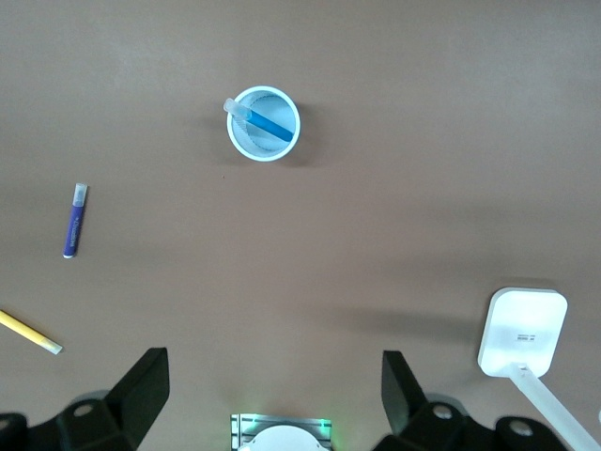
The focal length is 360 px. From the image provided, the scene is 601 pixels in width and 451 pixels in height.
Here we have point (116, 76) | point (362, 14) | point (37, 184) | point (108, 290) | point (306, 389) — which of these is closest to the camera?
point (362, 14)

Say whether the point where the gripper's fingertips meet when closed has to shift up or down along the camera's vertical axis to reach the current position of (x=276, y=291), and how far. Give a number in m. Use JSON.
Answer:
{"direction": "down", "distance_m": 0.050}

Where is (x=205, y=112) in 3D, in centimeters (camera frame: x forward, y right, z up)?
(53.7, -14.5, 17.0)

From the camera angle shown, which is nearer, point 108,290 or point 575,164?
point 575,164

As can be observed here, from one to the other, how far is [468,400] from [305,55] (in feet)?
2.164

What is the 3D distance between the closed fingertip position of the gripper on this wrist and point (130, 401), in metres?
0.065

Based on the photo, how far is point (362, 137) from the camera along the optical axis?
540 millimetres

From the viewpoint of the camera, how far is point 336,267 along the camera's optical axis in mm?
601

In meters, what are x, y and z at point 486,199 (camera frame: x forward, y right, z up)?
(0.559, 0.285, 0.042)

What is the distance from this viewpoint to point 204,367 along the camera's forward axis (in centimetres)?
67.1

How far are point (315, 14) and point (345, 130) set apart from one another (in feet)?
0.525

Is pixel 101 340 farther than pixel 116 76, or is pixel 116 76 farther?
pixel 101 340

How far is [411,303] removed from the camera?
61.5 cm

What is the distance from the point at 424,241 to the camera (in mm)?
583

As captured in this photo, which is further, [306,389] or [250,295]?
[306,389]

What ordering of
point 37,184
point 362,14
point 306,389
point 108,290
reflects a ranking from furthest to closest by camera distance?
point 306,389 > point 108,290 > point 37,184 > point 362,14

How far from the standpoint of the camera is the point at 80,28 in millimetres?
510

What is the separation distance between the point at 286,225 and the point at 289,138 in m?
0.137

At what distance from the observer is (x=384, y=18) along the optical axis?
492mm

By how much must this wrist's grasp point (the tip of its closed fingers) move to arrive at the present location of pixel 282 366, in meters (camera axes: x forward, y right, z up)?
(0.499, -0.027, -0.196)

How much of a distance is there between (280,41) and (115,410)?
1.656 ft

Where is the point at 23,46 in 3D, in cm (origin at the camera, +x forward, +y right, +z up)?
(52.0, -40.2, 26.0)

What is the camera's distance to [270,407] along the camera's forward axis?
2.269 ft

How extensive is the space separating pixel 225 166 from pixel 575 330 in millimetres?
648

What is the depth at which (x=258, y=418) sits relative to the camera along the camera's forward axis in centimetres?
70.0

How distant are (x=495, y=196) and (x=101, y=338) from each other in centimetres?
72.0

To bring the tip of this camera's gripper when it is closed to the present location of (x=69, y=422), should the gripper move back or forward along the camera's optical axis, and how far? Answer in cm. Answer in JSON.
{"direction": "back", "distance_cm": 6.3}
